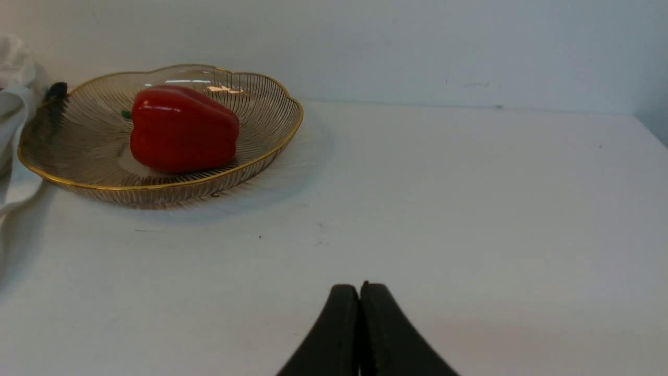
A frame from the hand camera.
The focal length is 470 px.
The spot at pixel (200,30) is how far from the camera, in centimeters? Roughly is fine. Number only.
53
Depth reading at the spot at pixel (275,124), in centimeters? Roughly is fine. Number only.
48
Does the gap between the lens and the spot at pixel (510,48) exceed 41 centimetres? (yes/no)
yes
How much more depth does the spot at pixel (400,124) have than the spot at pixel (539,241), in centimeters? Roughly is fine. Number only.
16
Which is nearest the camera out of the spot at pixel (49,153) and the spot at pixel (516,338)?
spot at pixel (516,338)
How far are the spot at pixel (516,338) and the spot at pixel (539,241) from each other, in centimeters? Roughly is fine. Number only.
10
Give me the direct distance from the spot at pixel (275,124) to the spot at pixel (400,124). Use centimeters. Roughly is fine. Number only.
14
